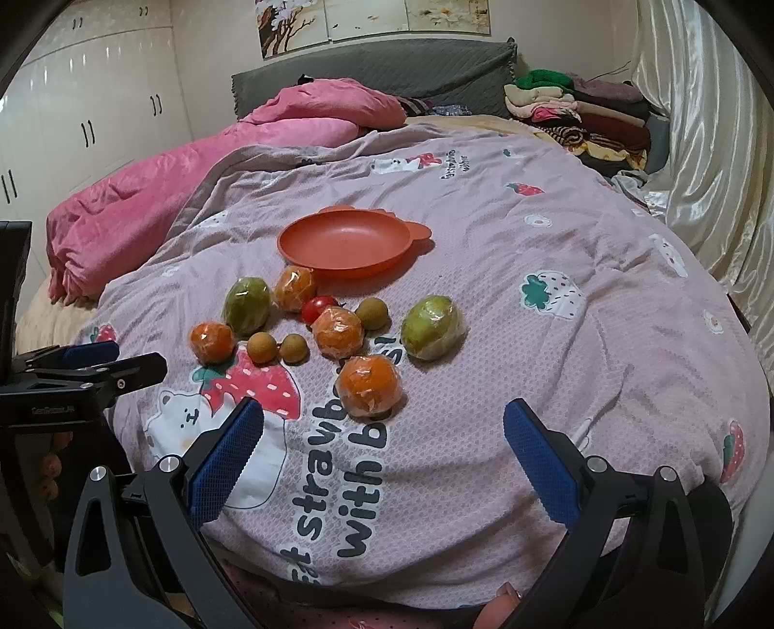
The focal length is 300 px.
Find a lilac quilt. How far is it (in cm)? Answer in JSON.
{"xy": [595, 317], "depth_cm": 21.0}
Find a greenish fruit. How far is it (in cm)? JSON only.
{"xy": [248, 300], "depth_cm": 24.0}
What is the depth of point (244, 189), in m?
0.49
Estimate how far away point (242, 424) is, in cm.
9.3
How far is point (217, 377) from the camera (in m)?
0.22
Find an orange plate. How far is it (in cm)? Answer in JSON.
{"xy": [342, 241], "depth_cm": 33.7}
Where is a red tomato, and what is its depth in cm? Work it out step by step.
Position in the image: (313, 308)
Endpoints: (301, 318), (331, 297)
Size in pixels = √((331 − 301)² + (318 − 297)²) = 37 px
Real size ≈ 3.2 cm
Depth = focal length × real size / size in pixels = 300 × 3.2 / 37 = 25.9 cm
